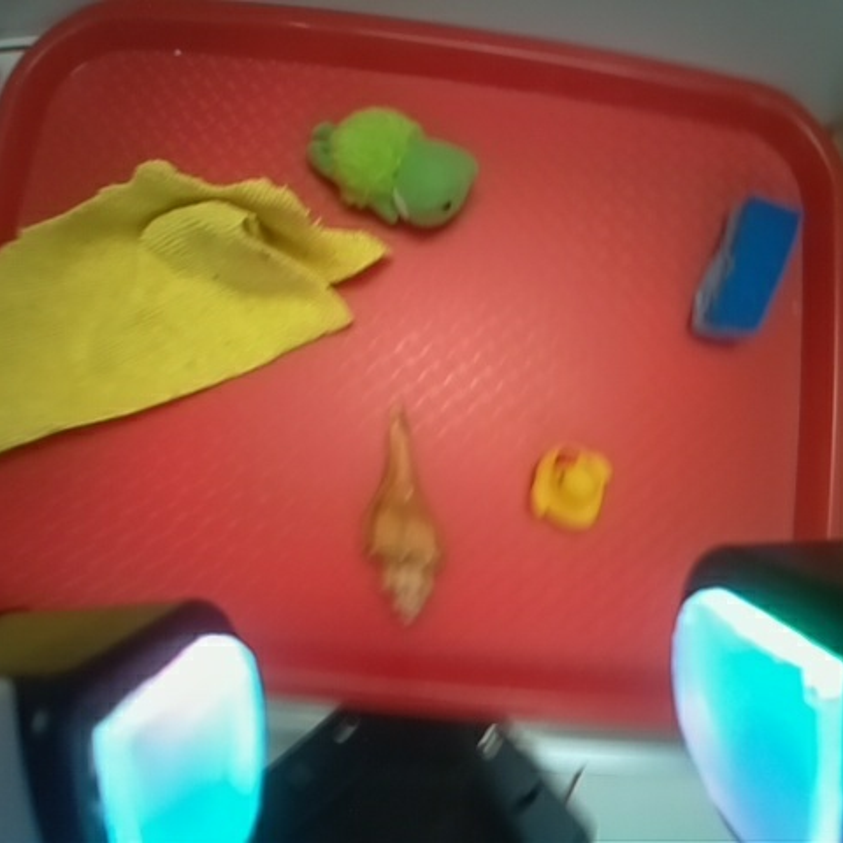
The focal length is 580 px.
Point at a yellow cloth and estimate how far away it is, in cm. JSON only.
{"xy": [176, 281], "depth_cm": 24.2}
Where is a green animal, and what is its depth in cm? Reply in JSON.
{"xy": [390, 171], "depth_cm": 23.9}
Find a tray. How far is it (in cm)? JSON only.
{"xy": [524, 325], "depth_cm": 26.2}
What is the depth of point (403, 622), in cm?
24.7
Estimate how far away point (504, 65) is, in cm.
26.6
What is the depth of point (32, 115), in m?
0.252
